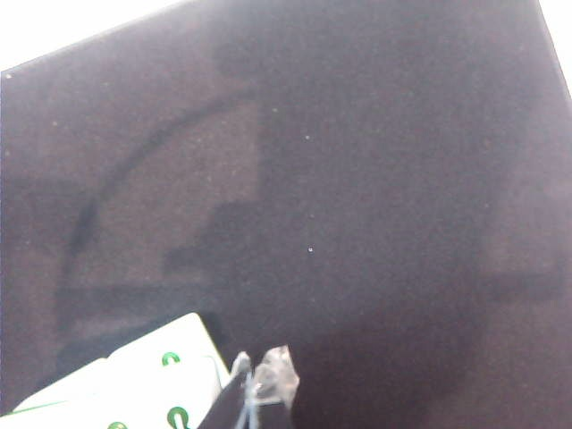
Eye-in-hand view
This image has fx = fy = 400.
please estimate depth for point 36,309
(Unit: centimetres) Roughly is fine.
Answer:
14 centimetres
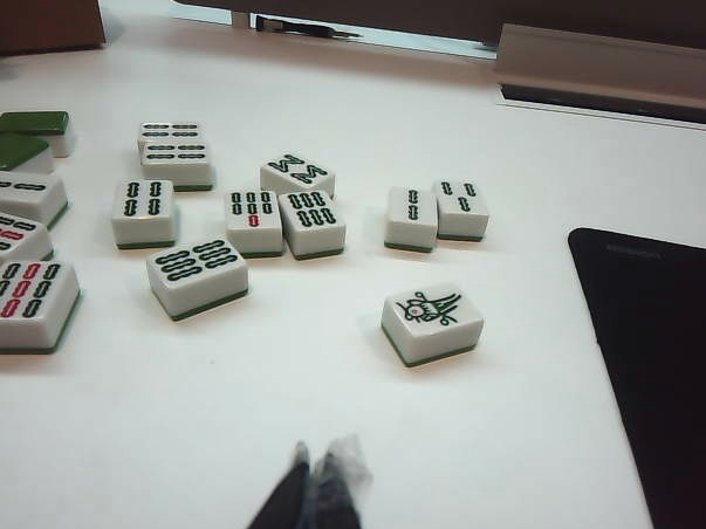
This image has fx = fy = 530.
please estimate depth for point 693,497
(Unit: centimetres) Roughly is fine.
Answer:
22 centimetres
